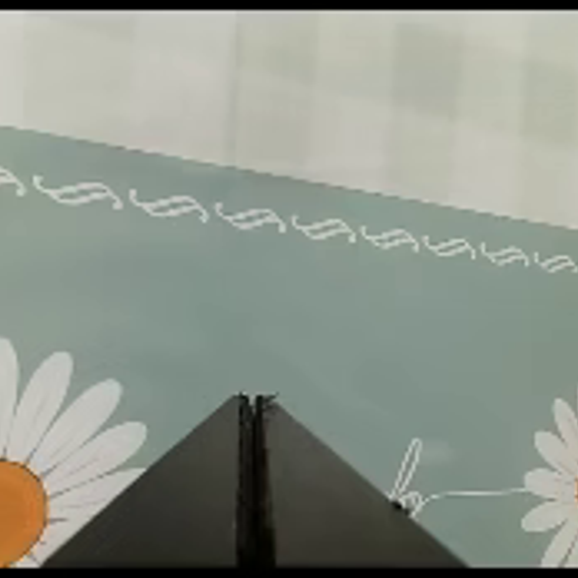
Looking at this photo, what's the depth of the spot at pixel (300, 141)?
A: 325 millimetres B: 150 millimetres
A: 325 millimetres
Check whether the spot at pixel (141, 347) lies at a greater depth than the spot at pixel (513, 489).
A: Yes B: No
B: No
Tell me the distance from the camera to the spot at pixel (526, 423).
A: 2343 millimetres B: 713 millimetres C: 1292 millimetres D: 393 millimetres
D: 393 millimetres
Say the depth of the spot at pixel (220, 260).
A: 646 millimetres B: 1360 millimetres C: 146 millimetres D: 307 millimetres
D: 307 millimetres
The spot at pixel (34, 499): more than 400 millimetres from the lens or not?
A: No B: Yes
A: No
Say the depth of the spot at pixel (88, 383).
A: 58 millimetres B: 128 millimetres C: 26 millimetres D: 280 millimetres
D: 280 millimetres
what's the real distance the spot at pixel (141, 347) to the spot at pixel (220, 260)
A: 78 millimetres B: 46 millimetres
B: 46 millimetres
